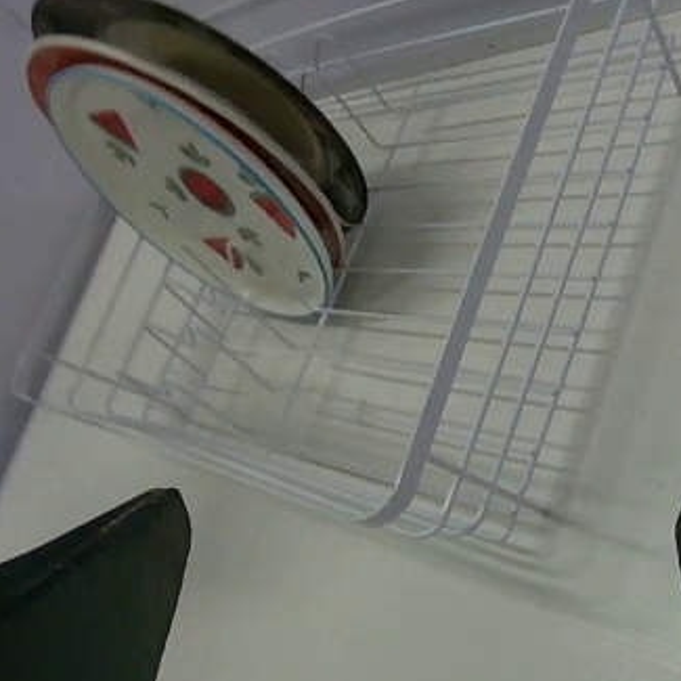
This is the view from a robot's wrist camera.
1. Any round black-rimmed plate in view?
Yes.
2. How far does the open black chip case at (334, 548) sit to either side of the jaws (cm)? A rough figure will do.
Not found.
